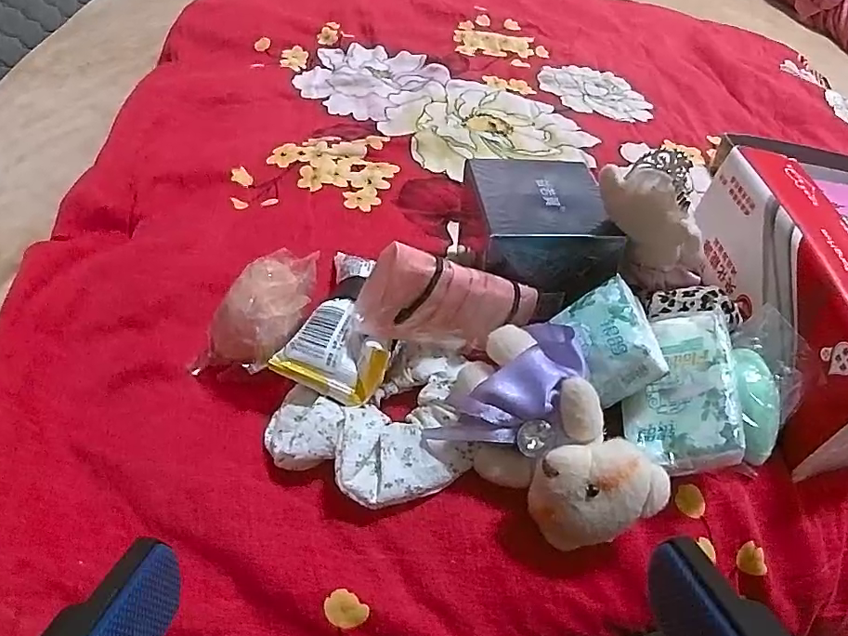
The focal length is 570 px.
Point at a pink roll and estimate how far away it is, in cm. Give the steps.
Pixel: (416, 296)
Edges: (434, 341), (459, 265)
Size in the image = sqrt((459 - 434)^2 + (341 - 265)^2) = 80 px
Actual size ≈ 3.8 cm
Distance from the camera = focal length * actual size / size in the image = 570 * 3.8 / 80 = 27.1 cm
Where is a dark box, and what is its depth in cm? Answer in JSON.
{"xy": [535, 224], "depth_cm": 27.3}
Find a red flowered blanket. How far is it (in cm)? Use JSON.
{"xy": [303, 115], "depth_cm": 43.9}
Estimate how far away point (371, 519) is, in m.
0.244
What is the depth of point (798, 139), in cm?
47.3
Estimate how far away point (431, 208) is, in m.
0.366
